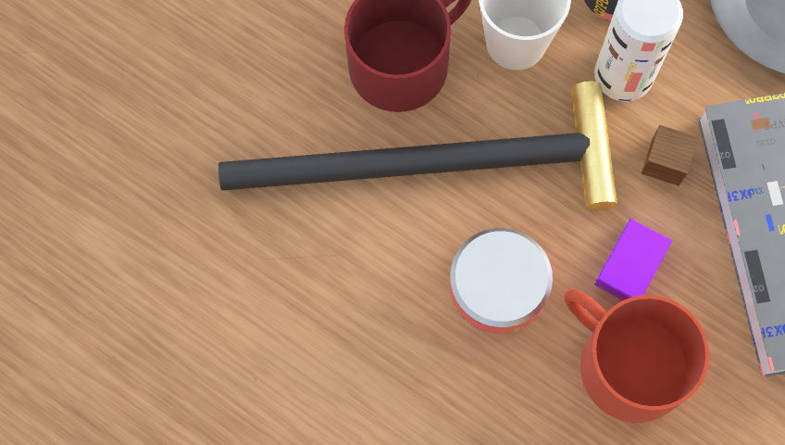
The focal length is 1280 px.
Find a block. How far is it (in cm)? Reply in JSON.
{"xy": [633, 261], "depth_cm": 107.7}
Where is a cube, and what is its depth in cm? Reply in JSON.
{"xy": [669, 155], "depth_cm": 108.8}
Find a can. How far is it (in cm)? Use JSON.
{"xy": [636, 46], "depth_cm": 102.6}
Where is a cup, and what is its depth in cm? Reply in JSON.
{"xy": [521, 24], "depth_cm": 115.7}
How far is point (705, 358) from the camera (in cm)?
99.8
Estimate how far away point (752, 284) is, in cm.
106.1
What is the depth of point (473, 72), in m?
1.149
